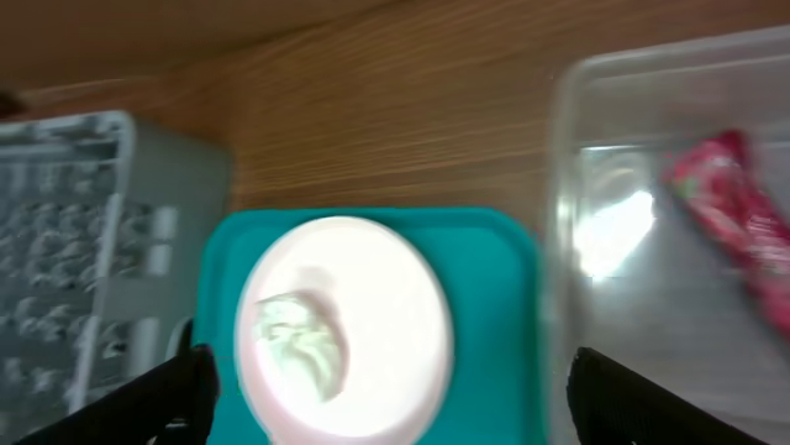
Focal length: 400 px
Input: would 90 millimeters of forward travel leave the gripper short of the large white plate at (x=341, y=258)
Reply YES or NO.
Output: YES
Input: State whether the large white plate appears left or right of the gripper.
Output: Left
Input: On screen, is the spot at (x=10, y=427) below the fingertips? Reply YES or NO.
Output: YES
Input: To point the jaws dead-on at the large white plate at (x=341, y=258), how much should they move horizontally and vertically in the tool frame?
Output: 43 millimeters to the left, 94 millimeters down
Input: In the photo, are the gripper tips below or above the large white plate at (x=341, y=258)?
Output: Below
